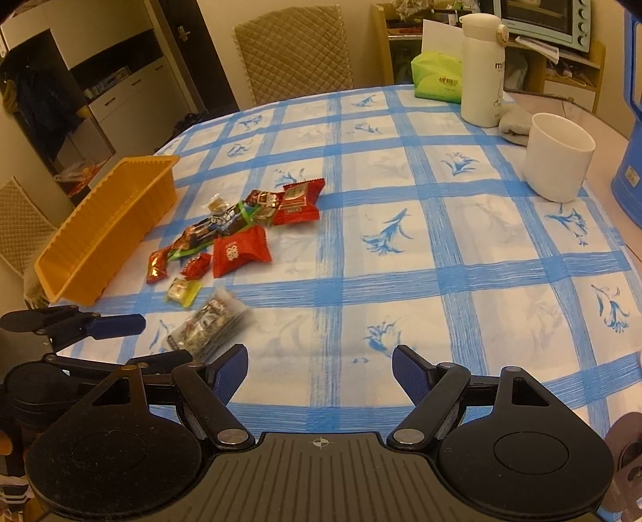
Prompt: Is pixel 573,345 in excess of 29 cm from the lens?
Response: no

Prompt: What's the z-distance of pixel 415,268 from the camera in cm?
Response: 25.7 cm

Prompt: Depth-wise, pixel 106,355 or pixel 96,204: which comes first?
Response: pixel 106,355

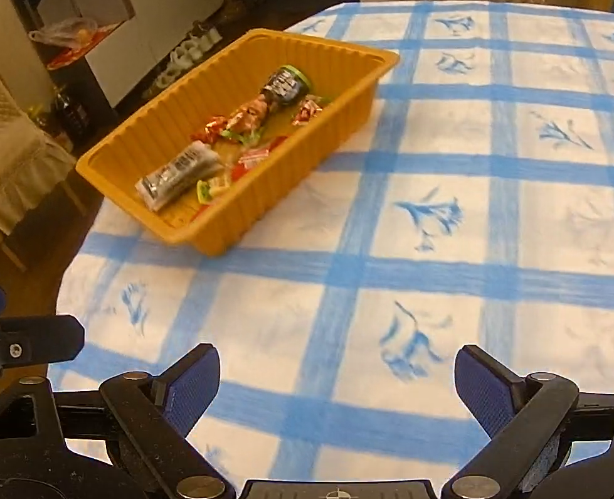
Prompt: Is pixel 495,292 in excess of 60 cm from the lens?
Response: no

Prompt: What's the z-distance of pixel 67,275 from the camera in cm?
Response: 42.3 cm

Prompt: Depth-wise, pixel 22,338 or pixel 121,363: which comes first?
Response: pixel 22,338

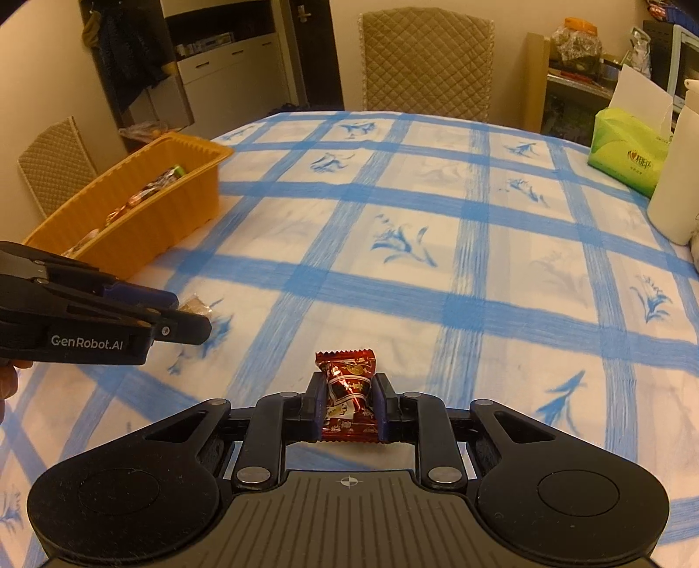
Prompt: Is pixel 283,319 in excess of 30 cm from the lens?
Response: no

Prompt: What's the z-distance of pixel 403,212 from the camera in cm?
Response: 26.8 cm

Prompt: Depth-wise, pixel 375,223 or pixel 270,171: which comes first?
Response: pixel 375,223

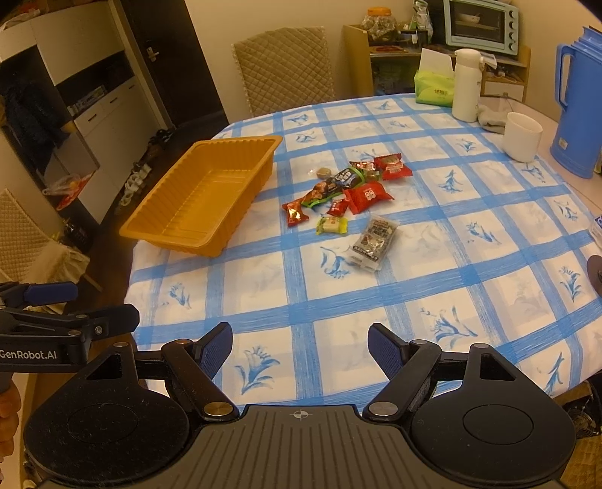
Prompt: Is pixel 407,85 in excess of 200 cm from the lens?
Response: no

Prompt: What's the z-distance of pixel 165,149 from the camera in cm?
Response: 254.4 cm

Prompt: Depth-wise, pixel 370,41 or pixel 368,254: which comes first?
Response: pixel 368,254

